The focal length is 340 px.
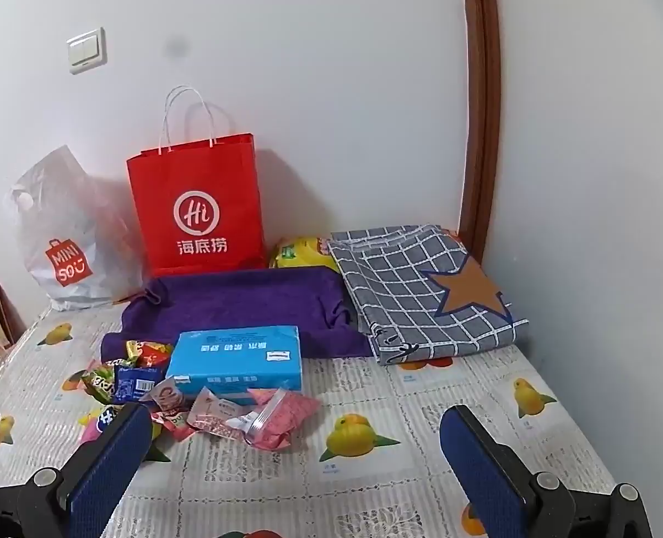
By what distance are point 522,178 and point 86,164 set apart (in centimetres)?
88.1

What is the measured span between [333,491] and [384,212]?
22.96 inches

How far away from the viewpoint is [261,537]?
0.220 metres

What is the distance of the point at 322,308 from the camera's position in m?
0.539

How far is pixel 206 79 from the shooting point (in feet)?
1.778

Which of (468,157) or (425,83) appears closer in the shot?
(425,83)

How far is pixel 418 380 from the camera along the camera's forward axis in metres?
0.410

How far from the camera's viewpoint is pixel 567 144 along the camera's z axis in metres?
0.434

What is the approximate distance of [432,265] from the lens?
2.034 ft

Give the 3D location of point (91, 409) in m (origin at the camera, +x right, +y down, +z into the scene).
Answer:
(-0.311, 0.176, 0.332)

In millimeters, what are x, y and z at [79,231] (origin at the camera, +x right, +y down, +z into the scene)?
(-441, -82, 478)

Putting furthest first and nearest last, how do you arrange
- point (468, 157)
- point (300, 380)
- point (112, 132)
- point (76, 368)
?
point (468, 157), point (112, 132), point (76, 368), point (300, 380)

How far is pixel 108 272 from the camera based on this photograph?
0.539 m

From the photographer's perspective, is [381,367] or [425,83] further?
[425,83]

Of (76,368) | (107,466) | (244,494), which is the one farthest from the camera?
(76,368)

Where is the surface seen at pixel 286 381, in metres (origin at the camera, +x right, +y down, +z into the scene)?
(-0.048, 0.122, 0.352)

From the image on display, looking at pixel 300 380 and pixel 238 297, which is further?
pixel 238 297

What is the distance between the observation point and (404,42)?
56.4cm

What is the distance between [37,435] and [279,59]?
0.726 metres

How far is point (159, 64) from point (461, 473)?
72.2 cm

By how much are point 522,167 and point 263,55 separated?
531 mm

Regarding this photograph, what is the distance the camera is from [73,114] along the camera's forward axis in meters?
0.499

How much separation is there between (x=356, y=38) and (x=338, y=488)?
0.715 m
